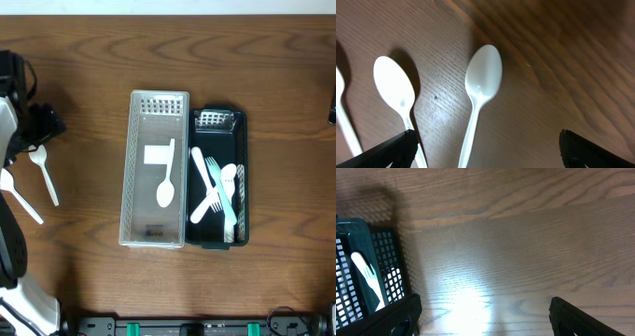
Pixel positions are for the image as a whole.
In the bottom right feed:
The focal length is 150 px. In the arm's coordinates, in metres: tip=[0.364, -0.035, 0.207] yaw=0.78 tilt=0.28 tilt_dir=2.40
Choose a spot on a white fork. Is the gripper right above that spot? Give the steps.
White fork: pixel (365, 275)
Going straight down, the gripper lands at: (486, 252)
Offset right in the image: about -0.251 m
Offset up in the image: about -0.048 m
Image right, in the arm's axes = (cos(yaw), sin(yaw)) = (cos(0.78), sin(0.78)) = (0.711, 0.703)
Image up, in the arm's axes = (-sin(yaw), cos(yaw)) = (-0.703, 0.711)
Move = offset right * image right + offset up * image up = -0.251 * (0.711, 0.703) + (-0.048) * (-0.703, 0.711) = (-0.145, -0.211) m
Target = tip + move = (0.364, -0.035) + (-0.145, -0.211) = (0.219, -0.246) m
Length of the move = sqrt((-0.145)^2 + (-0.211)^2) = 0.256 m
Lined up (within 0.02 m)? 0.256 >= 0.02, so no
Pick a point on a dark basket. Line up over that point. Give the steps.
Dark basket: pixel (389, 261)
Going straight down, the gripper lands at: (486, 252)
Offset right in the image: about -0.177 m
Offset up in the image: about -0.012 m
Image right, in the arm's axes = (cos(yaw), sin(yaw)) = (cos(0.78), sin(0.78)) = (0.711, 0.703)
Image up, in the arm's axes = (-sin(yaw), cos(yaw)) = (-0.703, 0.711)
Move = offset right * image right + offset up * image up = -0.177 * (0.711, 0.703) + (-0.012) * (-0.703, 0.711) = (-0.117, -0.133) m
Target = tip + move = (0.364, -0.035) + (-0.117, -0.133) = (0.247, -0.168) m
Length of the move = sqrt((-0.117)^2 + (-0.133)^2) = 0.177 m
Lined up to begin with (within 0.02 m)? 0.177 >= 0.02, so no
